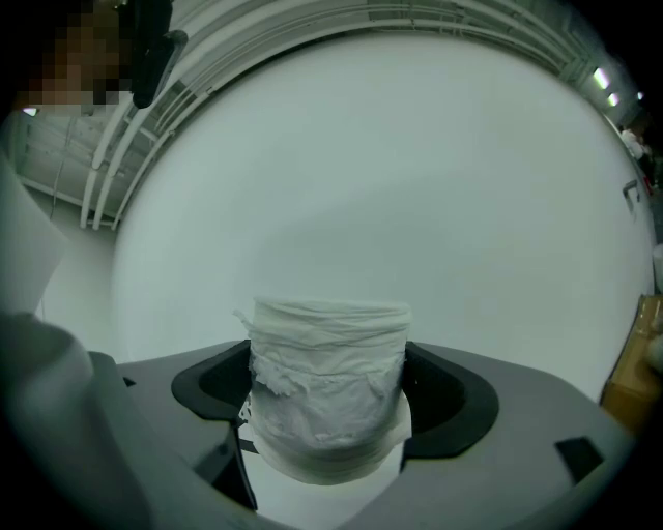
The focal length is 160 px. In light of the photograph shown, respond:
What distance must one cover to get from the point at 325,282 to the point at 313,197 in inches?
5.24

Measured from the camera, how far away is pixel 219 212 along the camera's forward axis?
290 mm

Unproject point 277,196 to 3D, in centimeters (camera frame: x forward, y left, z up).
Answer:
(25.3, 9.3, 11.9)

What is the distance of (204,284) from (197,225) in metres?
0.158

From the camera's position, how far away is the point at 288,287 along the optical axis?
0.715ft

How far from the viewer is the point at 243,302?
0.234m

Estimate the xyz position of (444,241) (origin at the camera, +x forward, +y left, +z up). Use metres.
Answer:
(0.174, -0.147, 0.029)

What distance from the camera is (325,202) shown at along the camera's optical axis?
0.226 meters

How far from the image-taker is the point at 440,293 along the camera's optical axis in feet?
0.548

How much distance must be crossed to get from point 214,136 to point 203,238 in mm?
414

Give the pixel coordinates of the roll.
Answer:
(329, 384)

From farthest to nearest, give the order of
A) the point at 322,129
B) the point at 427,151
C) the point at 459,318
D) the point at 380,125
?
the point at 322,129, the point at 380,125, the point at 427,151, the point at 459,318

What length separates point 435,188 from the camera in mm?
187

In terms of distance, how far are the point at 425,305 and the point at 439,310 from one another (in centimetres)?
2.0

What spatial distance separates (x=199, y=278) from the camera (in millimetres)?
275

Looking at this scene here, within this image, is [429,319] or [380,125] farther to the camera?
[380,125]

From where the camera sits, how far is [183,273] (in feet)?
0.971

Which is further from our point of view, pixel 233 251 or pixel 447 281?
pixel 233 251
